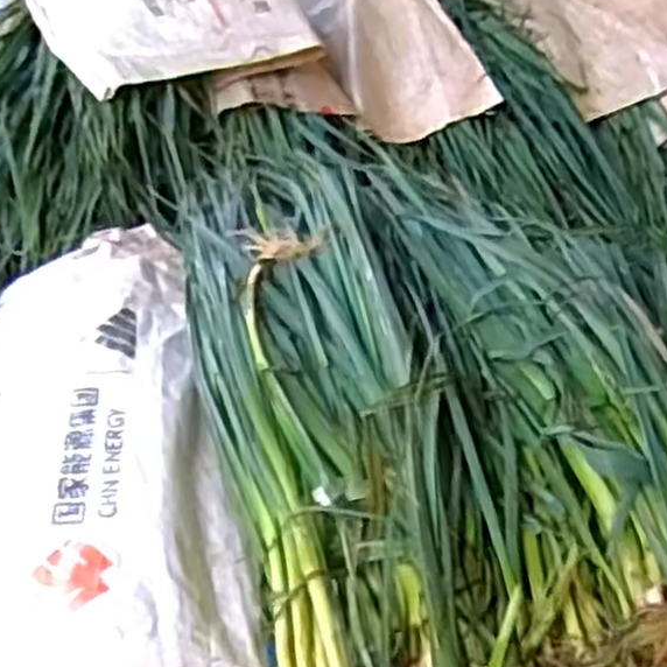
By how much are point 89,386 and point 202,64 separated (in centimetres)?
58.8

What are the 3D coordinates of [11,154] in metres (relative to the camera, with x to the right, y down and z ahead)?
(-0.411, -0.228, 1.180)

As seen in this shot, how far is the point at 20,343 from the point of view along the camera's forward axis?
0.82 meters

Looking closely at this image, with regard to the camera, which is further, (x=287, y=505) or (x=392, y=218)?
(x=392, y=218)

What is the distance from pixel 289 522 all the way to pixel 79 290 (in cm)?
37.1

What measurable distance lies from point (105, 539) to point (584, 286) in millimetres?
429

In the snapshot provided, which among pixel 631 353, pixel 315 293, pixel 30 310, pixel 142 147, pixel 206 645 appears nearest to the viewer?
pixel 206 645

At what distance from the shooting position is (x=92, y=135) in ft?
3.68

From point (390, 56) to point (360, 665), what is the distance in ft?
3.44

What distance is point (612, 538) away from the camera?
601 mm

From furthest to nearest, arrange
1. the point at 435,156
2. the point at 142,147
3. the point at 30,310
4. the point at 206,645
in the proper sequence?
the point at 435,156, the point at 142,147, the point at 30,310, the point at 206,645

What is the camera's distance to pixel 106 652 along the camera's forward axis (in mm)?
537

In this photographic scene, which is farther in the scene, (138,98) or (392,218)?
(138,98)

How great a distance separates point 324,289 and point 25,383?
0.27 metres

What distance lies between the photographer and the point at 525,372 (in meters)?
0.71

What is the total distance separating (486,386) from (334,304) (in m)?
0.15

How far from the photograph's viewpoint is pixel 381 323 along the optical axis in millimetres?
734

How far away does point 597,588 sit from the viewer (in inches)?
22.37

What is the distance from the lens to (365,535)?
1.902 ft

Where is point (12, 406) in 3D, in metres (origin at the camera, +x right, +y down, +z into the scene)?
(-0.263, 0.061, 0.748)

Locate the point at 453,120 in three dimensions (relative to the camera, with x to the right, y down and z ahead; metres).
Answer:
(0.174, -0.308, 1.285)

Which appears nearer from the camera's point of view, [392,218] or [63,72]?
[392,218]

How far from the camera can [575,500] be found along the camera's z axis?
0.61 metres
